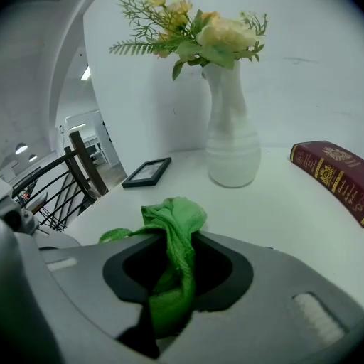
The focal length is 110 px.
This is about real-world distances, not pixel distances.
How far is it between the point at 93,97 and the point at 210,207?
5.277m

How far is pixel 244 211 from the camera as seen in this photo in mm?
137

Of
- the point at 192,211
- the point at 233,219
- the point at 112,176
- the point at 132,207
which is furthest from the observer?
the point at 112,176

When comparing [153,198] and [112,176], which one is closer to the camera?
[153,198]

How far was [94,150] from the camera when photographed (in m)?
3.862

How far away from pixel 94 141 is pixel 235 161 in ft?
17.625

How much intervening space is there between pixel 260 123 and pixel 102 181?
6.942ft

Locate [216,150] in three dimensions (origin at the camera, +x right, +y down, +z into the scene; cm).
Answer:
(5.2, -4.9, 15.7)

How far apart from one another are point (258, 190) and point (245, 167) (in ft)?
0.167

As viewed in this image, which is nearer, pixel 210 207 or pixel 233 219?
pixel 233 219

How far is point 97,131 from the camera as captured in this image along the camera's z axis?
3302 mm

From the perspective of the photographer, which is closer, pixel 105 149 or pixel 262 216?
pixel 262 216

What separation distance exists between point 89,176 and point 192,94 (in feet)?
6.303

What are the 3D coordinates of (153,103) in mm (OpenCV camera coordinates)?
(-115, -324, 376)

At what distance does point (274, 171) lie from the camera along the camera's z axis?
18.6cm

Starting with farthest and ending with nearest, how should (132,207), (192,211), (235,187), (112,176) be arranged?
(112,176) → (132,207) → (235,187) → (192,211)

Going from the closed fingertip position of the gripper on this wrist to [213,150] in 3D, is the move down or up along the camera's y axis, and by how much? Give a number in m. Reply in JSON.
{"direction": "up", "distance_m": 0.100}

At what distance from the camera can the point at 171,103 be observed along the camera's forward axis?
1.155 ft

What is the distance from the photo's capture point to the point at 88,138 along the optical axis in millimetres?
3278

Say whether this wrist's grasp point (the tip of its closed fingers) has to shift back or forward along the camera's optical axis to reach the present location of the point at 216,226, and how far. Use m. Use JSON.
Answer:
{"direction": "forward", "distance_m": 0.023}

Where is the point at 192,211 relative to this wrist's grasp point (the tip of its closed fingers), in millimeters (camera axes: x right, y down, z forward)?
(20, -21, 0)

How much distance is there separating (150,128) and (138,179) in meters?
0.297

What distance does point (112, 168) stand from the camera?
150.32 inches

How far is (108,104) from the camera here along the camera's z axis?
0.470 m

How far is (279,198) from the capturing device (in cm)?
13.3

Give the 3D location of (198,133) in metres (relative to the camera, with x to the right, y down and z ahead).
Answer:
(0.063, -0.181, 0.377)

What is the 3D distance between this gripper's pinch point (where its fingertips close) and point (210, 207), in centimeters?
7.6
